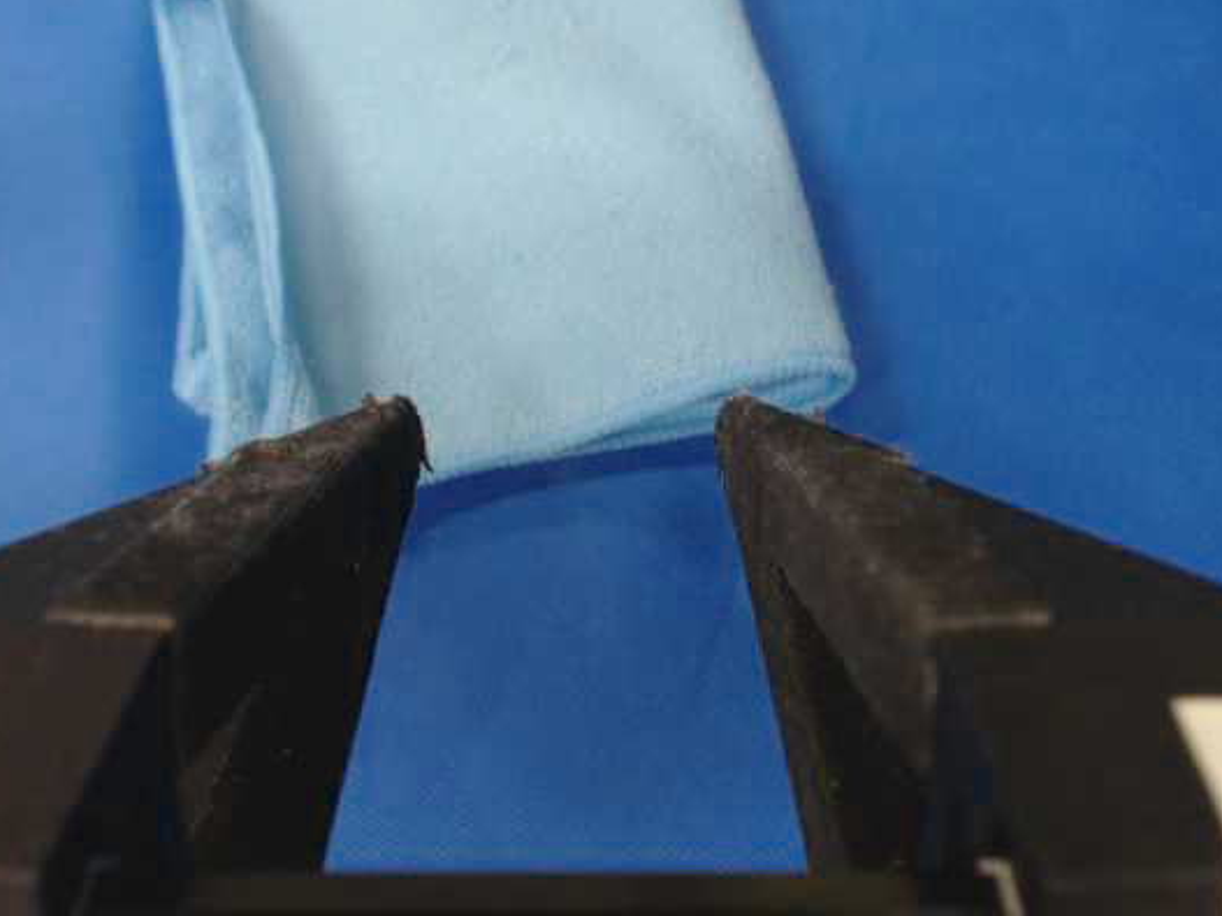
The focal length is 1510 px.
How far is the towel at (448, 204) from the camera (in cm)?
34.7
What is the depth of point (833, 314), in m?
0.333
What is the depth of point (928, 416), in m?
0.326
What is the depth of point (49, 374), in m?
0.337
